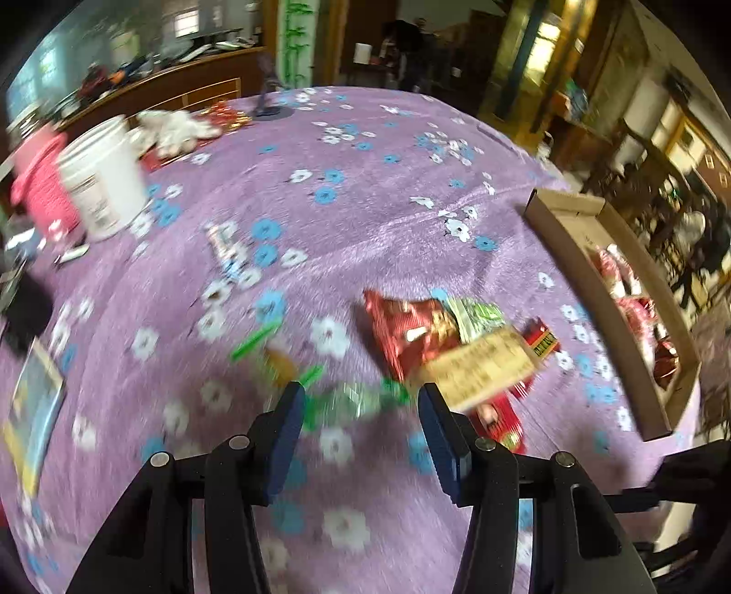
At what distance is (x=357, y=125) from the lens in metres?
0.356

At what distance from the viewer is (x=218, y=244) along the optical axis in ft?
0.637

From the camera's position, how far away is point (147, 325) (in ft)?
0.502

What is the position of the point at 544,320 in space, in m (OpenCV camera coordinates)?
(0.157, 0.005, 0.203)

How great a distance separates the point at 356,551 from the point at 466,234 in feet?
0.852

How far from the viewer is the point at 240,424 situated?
0.136 m

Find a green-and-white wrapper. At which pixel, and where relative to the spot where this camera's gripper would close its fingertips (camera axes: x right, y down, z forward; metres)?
(475,315), offset (0.074, -0.034, 0.040)

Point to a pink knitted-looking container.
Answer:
[41,188]

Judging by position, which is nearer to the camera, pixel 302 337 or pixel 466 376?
pixel 466 376

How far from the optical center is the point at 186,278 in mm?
176

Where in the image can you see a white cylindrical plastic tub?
(105, 183)

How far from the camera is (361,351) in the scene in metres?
0.167

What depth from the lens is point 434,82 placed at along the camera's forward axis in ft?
7.787

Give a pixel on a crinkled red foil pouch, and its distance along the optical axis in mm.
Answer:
[407, 329], 151 mm

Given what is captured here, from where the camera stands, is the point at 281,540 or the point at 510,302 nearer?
the point at 281,540

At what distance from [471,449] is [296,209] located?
0.726ft

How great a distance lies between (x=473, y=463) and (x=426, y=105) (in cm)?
65.5

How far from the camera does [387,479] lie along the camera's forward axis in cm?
13.2

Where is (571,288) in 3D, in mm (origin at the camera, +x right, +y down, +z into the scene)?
(219, -28, 232)

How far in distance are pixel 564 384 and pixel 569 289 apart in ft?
0.368

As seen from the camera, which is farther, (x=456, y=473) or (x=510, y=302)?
(x=510, y=302)

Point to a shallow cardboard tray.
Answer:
(608, 293)
